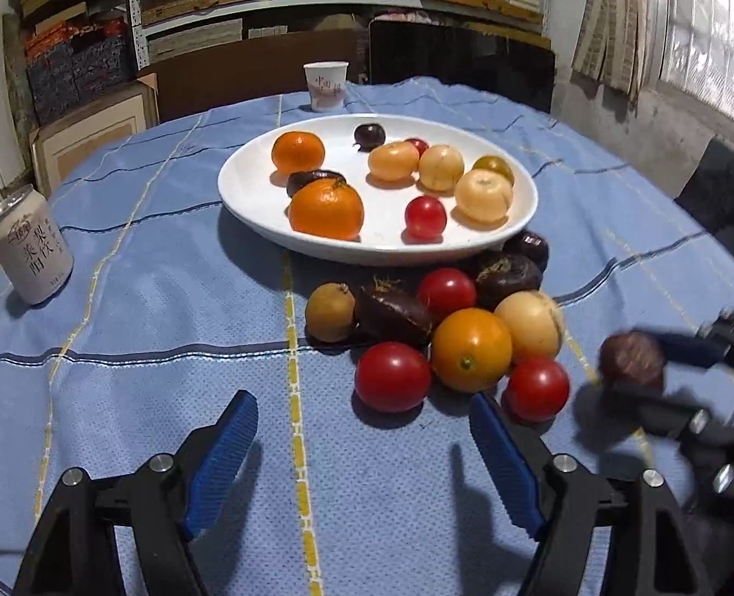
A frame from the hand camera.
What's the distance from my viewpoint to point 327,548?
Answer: Its depth is about 100 millimetres.
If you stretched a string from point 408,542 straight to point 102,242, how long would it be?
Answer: ~328 millimetres
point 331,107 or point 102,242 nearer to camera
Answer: That would be point 102,242.
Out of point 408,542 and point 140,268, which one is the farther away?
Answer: point 140,268
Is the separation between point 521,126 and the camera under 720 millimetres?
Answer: yes
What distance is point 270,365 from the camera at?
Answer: Estimated at 160 millimetres.
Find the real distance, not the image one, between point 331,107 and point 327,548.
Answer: It's about 568 millimetres.
